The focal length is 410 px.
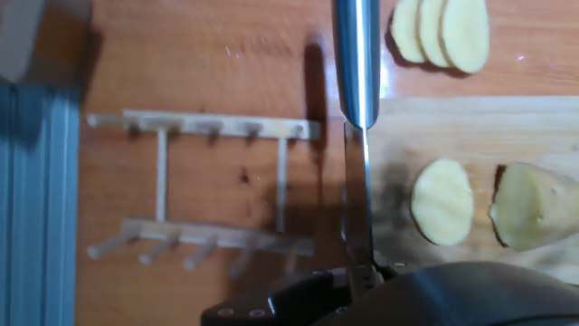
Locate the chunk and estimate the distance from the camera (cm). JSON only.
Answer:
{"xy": [534, 207], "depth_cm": 35.9}

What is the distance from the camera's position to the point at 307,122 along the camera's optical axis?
0.428 meters

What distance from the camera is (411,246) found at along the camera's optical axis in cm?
42.9

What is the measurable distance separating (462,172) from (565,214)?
0.093 meters

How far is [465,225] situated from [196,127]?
294 mm

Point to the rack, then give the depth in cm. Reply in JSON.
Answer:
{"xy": [208, 189], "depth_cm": 45.8}

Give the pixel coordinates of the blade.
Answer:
[355, 204]

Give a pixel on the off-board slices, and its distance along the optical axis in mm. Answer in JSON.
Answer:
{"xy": [441, 33], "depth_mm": 390}

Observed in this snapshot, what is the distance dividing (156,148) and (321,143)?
18.4 centimetres

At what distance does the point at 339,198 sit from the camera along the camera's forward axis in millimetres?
447

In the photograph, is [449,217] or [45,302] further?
[45,302]

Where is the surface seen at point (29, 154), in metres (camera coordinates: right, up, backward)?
(-0.304, 0.012, -0.470)

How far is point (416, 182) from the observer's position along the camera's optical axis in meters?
0.418

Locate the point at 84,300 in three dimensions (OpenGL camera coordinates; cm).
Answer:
(-24.5, -15.7, -47.8)

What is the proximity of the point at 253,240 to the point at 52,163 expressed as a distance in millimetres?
249

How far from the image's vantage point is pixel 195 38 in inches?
17.53

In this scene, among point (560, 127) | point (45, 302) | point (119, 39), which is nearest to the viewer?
point (560, 127)

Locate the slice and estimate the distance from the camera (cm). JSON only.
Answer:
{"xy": [441, 201], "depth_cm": 41.8}

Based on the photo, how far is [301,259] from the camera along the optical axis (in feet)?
1.488

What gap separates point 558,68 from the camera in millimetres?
420

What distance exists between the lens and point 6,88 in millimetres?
466
